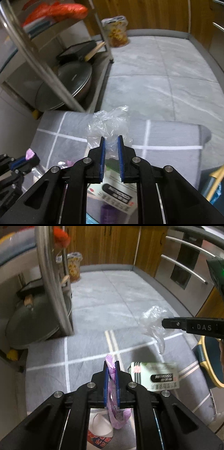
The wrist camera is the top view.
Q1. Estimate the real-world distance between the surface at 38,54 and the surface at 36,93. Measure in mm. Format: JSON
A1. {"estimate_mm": 484}

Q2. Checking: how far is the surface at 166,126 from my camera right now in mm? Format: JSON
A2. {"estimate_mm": 220}

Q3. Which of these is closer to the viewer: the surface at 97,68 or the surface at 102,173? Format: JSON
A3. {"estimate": "surface at 102,173"}

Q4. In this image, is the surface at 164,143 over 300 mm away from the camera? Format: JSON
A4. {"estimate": false}

